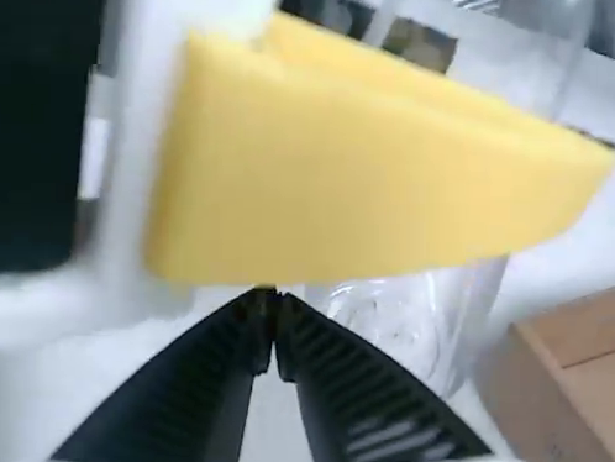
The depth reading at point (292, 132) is 7.0 centimetres.
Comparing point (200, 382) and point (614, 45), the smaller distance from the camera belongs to point (200, 382).
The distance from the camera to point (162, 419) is 9.2 centimetres.
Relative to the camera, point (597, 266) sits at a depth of 30.1 centimetres.
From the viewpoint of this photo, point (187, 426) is 9.2 centimetres away.
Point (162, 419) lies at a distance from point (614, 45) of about 45.7 centimetres.
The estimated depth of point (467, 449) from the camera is 8.6 centimetres.
